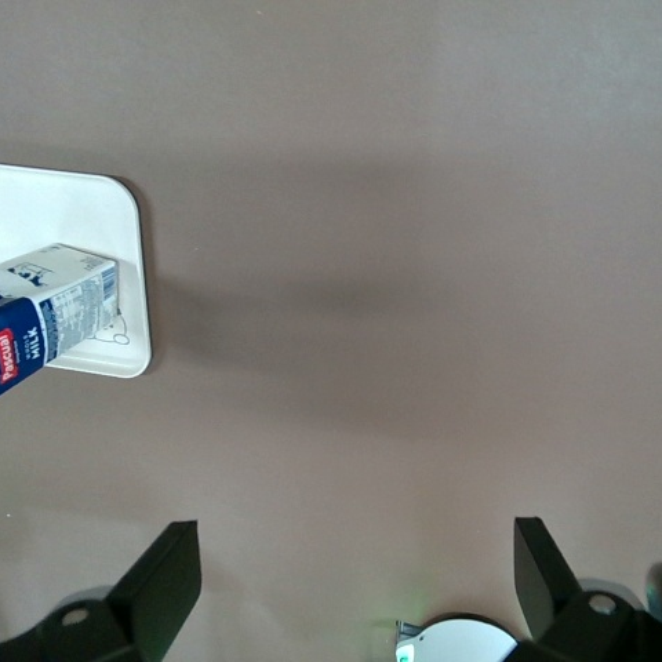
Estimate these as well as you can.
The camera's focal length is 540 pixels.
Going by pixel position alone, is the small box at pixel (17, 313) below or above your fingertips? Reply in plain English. In the photo, the small box at pixel (17, 313) is above the fingertips.
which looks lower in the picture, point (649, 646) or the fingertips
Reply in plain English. Point (649, 646) is lower in the picture.
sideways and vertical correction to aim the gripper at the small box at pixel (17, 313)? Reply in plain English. The offset is 11.6 inches to the left and 1.7 inches up.
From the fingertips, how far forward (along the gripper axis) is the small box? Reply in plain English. Roughly 11.0 inches ahead of the tips.
